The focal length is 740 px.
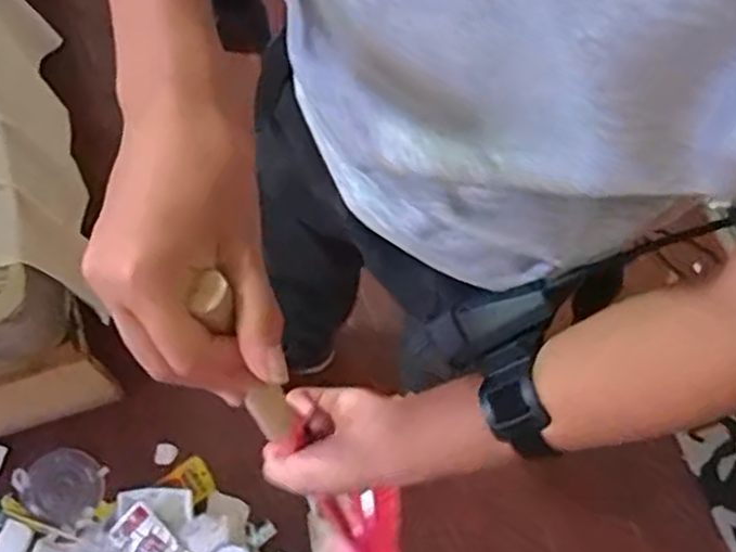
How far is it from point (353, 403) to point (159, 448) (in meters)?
0.858

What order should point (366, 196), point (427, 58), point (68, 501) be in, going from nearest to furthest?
point (427, 58) < point (366, 196) < point (68, 501)

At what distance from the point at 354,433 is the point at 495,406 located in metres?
0.103

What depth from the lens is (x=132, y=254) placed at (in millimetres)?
287

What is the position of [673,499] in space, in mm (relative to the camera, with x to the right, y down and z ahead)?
(530, 387, 1281)

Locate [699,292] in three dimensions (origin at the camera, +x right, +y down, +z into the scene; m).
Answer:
(0.165, 0.008, 0.368)

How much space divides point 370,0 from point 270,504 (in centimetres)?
104.7

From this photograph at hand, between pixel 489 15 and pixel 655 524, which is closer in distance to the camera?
pixel 489 15

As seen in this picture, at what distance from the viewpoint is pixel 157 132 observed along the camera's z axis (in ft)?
1.024

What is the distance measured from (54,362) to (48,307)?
0.299 feet

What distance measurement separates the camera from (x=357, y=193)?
0.536 m

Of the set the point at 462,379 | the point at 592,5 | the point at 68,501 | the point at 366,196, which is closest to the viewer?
the point at 592,5

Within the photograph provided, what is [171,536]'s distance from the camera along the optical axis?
1.177 m

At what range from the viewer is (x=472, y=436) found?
444 millimetres

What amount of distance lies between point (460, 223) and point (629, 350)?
0.408 ft

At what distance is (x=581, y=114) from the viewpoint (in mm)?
294

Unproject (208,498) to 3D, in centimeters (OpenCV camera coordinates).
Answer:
(-26.3, 36.7, 121.6)

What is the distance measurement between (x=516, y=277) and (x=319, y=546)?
2.688ft

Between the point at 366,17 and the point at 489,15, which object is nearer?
the point at 489,15

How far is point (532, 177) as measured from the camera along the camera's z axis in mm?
364

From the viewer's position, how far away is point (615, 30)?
24.2cm

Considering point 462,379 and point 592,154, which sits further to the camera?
point 462,379

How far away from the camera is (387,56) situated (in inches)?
13.89
